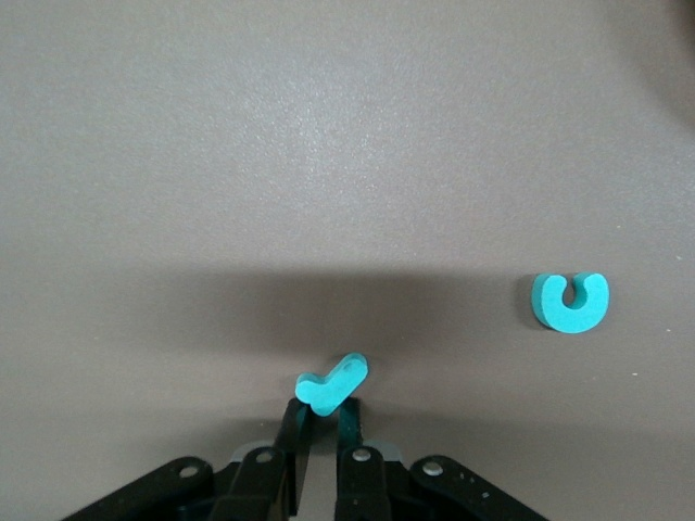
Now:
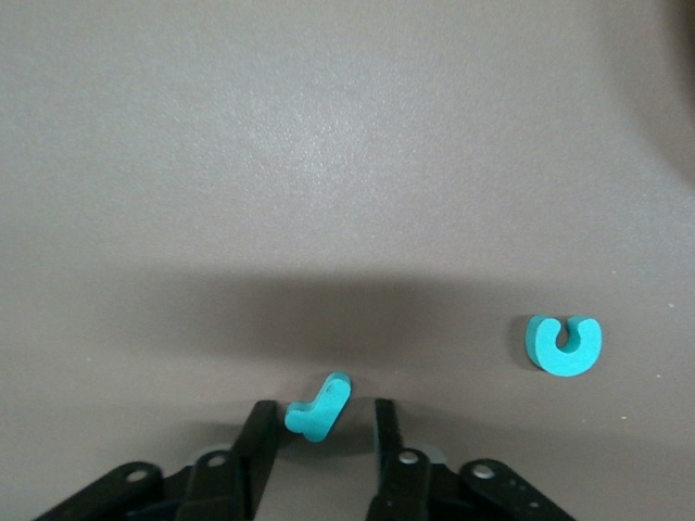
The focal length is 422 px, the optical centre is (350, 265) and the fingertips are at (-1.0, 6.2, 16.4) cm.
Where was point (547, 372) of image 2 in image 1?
[555, 331]
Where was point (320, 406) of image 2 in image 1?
[335, 381]
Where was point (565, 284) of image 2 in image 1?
[569, 241]
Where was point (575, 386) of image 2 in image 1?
[582, 345]
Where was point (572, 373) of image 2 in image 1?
[580, 330]
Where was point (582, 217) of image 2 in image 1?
[584, 172]
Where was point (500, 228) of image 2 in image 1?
[500, 187]
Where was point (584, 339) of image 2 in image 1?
[591, 294]
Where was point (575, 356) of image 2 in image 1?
[582, 312]
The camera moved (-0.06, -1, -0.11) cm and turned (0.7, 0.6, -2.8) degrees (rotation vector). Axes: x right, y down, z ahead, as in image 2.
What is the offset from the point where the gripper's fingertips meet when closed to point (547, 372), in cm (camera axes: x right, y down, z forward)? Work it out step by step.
Match in image 1: (555, 331)
Lens distortion: small
With the camera's turn undone = (555, 331) rotated by (-0.7, -0.6, 2.8) degrees = (546, 346)
Disparity in y = 346 - 372 = -26 px
Pixels from centre = 346 - 265 = 81 px
Depth = (focal length * move down - pixels from centre * move ahead) / disparity = (422 * (-1) - 81 * (-0.11)) / (-26) = (-422 - (-8.91)) / (-26) = -413.09 / (-26) = 15.9 cm
Right of the camera = (x - centre x) * depth / focal length = (547 - 350) * 15.9 / 422 = 7.4 cm
Down from the camera = (y - centre y) * depth / focal length = (372 - 265) * 15.9 / 422 = 4.0 cm
Offset = (right, down, depth) - fingertips = (7.4, 4.0, 15.9) - (-1.0, 6.2, 16.4) = (8.4, -2.2, -0.5) cm
Is that point where the fingertips would close? no
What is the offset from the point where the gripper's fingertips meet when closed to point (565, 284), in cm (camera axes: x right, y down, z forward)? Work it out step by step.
Match in image 1: (569, 241)
Lens distortion: small
With the camera's turn undone = (569, 241) rotated by (-0.7, -0.6, 2.8) degrees = (564, 257)
Disparity in y = 257 - 284 = -27 px
Pixels from centre = 257 - 265 = -8 px
Depth = (focal length * move down - pixels from centre * move ahead) / disparity = (422 * (-1) - (-8) * (-0.11)) / (-27) = (-422 - 0.88) / (-27) = -422.88 / (-27) = 15.7 cm
Right of the camera = (x - centre x) * depth / focal length = (565 - 350) * 15.7 / 422 = 8.0 cm
Down from the camera = (y - centre y) * depth / focal length = (284 - 265) * 15.7 / 422 = 0.7 cm
Offset = (right, down, depth) - fingertips = (8.0, 0.7, 15.7) - (-1.0, 6.2, 16.4) = (9.0, -5.5, -0.7) cm
Is that point where the fingertips would close? no
